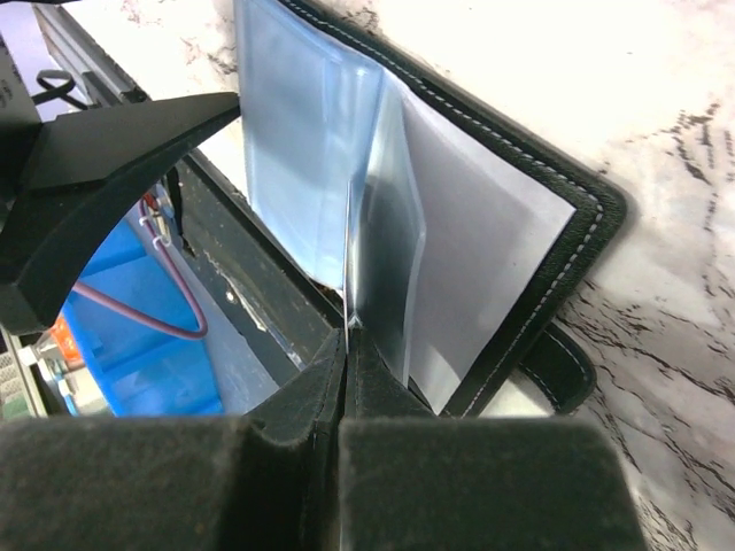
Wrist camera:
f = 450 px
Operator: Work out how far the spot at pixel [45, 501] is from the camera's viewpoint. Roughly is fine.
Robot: The camera is 0.03 meters from the spot at pixel [45, 501].
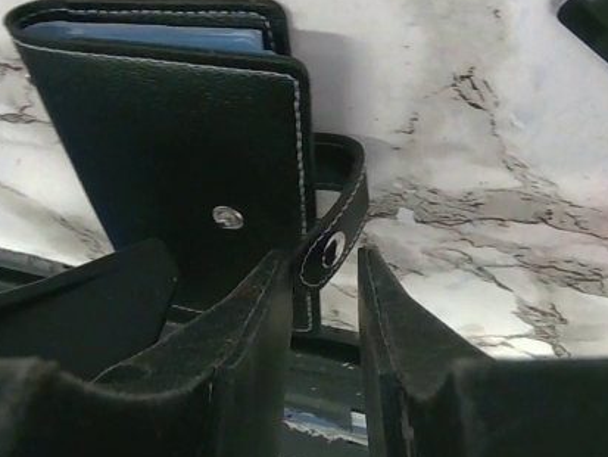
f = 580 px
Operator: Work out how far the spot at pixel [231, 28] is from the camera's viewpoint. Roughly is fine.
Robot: The camera is 0.14 meters from the spot at pixel [231, 28].
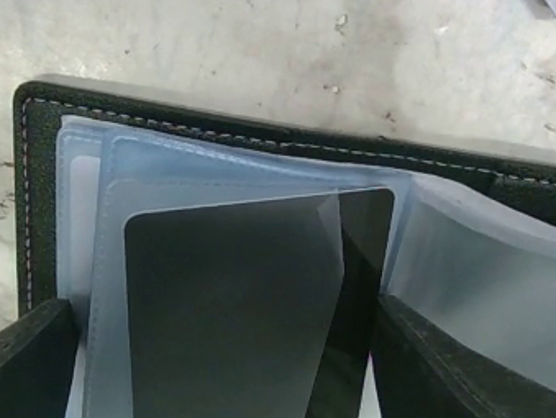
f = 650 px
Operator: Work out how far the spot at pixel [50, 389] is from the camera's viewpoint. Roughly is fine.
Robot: The camera is 0.12 meters from the spot at pixel [50, 389].
